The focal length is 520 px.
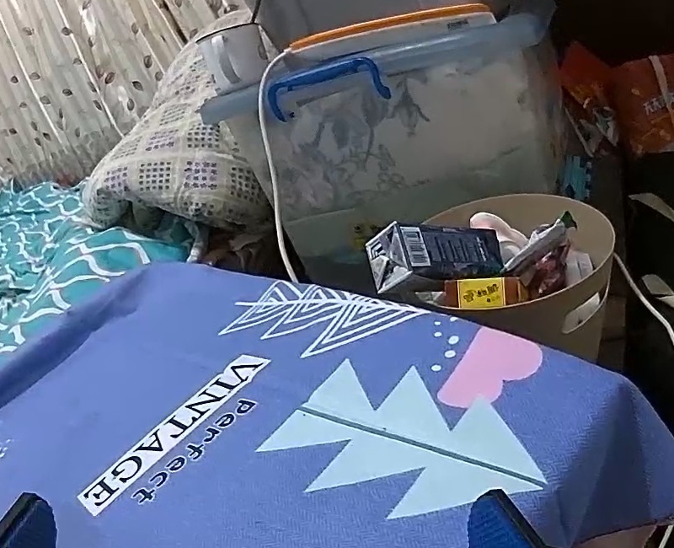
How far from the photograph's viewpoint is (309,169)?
696mm

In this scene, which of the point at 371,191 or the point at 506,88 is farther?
the point at 371,191

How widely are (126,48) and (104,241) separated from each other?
947 millimetres

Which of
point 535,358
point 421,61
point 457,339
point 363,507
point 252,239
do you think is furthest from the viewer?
point 252,239

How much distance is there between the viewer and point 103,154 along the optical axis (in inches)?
70.52

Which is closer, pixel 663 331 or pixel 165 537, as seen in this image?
pixel 165 537

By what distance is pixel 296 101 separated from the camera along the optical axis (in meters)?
0.625

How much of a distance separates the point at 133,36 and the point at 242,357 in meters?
1.455

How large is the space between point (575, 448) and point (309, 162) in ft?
1.770

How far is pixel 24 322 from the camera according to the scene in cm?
71.3

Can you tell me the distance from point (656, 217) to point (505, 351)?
66.2 centimetres

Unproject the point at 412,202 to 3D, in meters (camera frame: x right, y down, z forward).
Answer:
(0.097, -0.092, 0.659)

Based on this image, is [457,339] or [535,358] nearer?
[535,358]

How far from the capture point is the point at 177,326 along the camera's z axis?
52.1cm

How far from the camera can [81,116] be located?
1719 mm

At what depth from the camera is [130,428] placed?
0.370 meters

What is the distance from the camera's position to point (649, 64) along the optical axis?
0.971 m

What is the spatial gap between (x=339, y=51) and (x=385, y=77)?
61 mm

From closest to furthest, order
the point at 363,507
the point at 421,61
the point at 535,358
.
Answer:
the point at 363,507 < the point at 535,358 < the point at 421,61

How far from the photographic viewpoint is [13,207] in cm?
191.3

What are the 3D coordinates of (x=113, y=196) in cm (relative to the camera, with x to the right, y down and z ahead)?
(-37.2, -14.1, 82.0)

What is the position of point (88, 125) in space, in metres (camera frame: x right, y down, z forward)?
(-0.897, -0.589, 1.731)

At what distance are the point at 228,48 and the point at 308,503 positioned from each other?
581 mm
